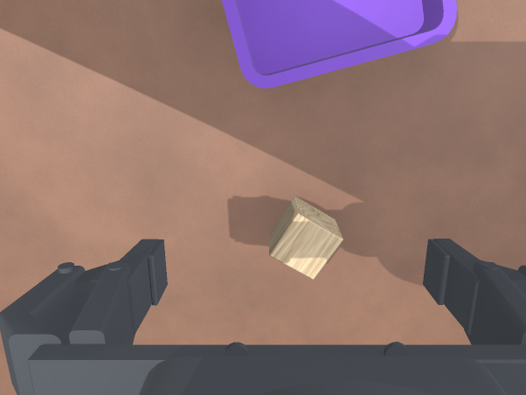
Prompt: Fingertips to the tray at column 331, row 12: how far, in millimeters?
Response: 127

Prompt: For the next grasp on the point at column 155, row 88, shift left or shift right?
Response: left

Prompt: Is the block near column 304, row 238 within a radius of 33 millimetres around the gripper fingertips? Write 1 for yes and 0 for no.
Response: 0

Prompt: how far is the point at column 301, row 207 off the gripper centerline, left or right, in millimeters?
Response: 8 to the right

Prompt: Along the approach axis only, how far from the fingertips to the point at column 301, row 207, in millimeters?
Response: 71

Prompt: State the lateral offset of the point at column 232, row 232 with respect to the gripper tips. [millimeters]
Response: 32 to the left

